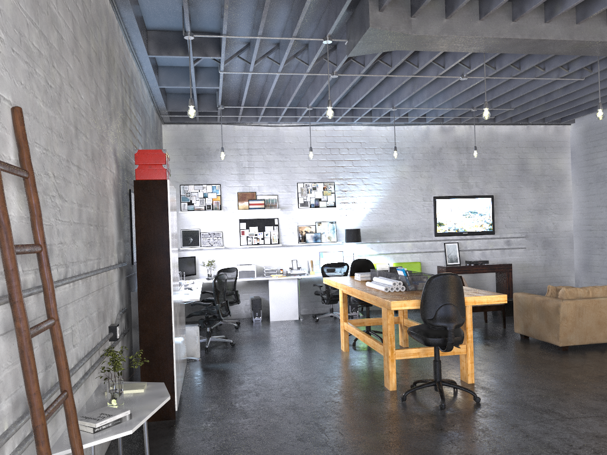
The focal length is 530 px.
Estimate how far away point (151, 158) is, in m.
4.490
